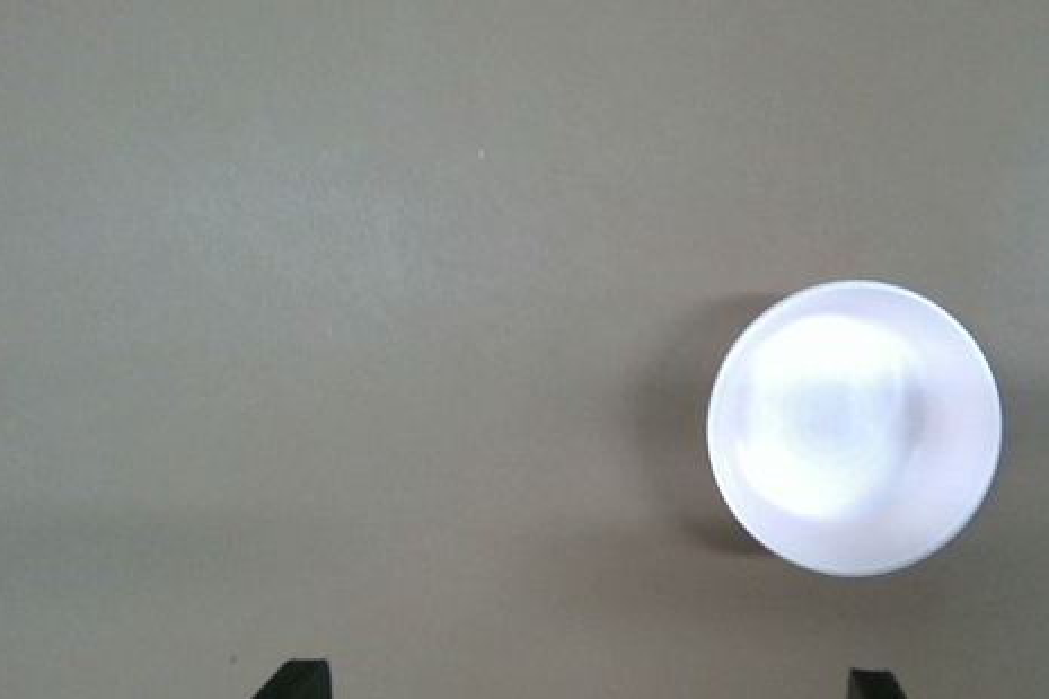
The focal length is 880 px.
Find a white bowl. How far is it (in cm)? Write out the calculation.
Position in the image: (856, 400)
Endpoints: (750, 531), (958, 324)
Span in the image = √((958 - 750)² + (531 - 324)²) = 293 px
Physical span ≈ 12.3 cm
Distance from the camera = focal length × physical span / span in the image = 880 × 12.3 / 293 = 36.9 cm
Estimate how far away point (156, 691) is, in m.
0.398
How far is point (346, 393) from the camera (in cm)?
39.0
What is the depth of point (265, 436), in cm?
39.1
